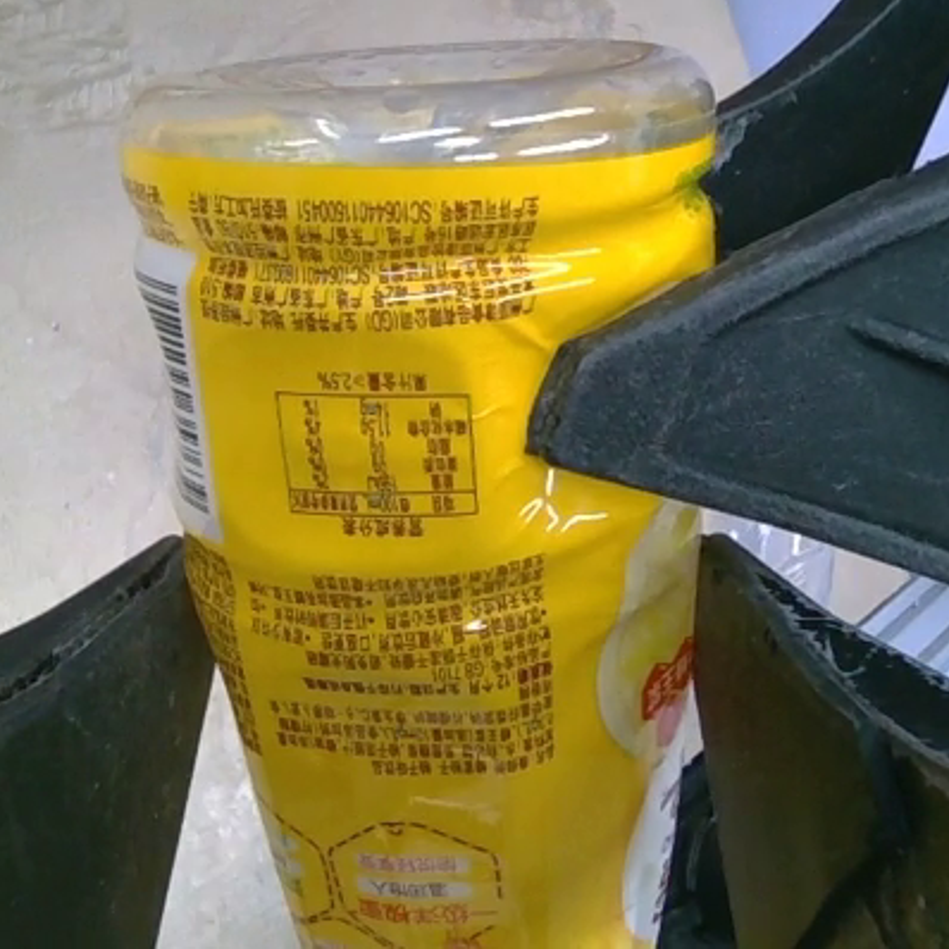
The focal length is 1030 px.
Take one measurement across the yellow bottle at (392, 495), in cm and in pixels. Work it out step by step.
Physical size: about 5.1 cm
Endpoints: (177, 495), (649, 495)
Apparent size = 649 - 177 = 472 px
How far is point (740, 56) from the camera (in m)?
0.637
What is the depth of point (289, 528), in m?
0.106
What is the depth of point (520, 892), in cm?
12.5
